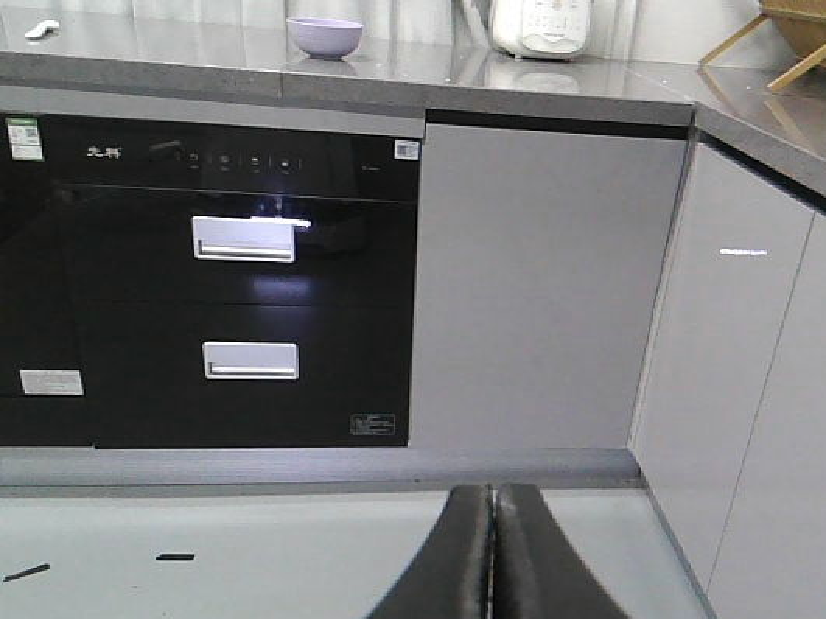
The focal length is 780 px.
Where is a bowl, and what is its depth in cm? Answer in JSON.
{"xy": [322, 38], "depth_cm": 132.7}
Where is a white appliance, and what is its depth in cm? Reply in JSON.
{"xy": [548, 30], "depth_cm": 157.2}
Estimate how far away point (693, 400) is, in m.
1.323
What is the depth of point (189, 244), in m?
1.326
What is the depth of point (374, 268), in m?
1.332
